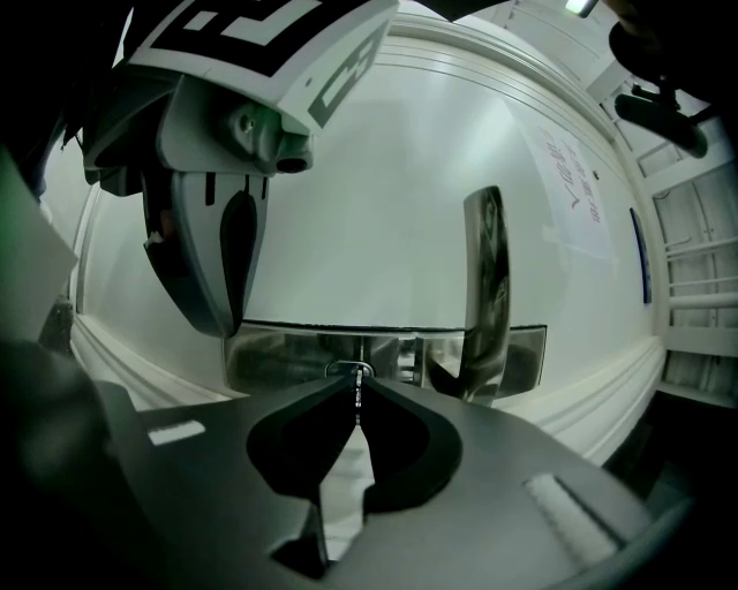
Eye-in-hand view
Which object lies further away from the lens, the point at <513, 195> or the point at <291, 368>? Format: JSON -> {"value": "point at <513, 195>"}
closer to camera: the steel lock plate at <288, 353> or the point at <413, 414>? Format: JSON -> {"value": "point at <413, 414>"}
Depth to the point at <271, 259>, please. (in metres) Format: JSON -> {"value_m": 0.150}
